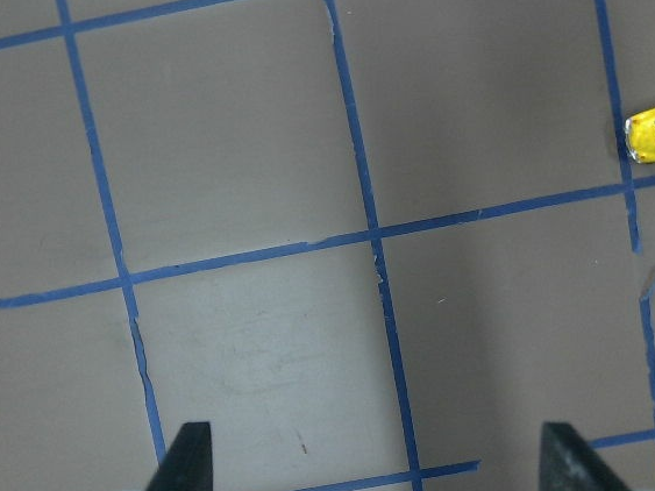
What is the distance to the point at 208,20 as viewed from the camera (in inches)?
19.32

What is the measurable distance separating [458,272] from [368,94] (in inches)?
7.35

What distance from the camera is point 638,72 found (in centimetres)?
49.2

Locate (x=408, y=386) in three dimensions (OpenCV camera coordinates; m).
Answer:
(0.078, 0.136, 0.520)

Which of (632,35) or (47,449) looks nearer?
(632,35)

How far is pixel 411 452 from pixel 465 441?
2.13 inches

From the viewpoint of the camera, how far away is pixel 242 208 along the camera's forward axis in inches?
19.92

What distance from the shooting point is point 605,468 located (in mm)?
120

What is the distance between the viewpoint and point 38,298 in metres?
0.515

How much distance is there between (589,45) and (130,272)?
0.474 meters

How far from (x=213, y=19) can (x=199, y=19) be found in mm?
13

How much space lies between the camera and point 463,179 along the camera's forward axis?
0.502 m

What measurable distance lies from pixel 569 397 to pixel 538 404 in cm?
3.1

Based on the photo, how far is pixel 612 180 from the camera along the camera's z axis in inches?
19.74

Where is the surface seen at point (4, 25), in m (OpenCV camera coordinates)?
(-0.296, -0.202, 0.492)

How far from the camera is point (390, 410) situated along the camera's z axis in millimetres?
523

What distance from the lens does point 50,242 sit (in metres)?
0.510

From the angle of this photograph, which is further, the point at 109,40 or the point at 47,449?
the point at 47,449

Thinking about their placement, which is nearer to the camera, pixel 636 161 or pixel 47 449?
pixel 636 161

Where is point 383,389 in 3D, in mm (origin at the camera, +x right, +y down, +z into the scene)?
(54, 139, 521)

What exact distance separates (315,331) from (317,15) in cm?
29.2
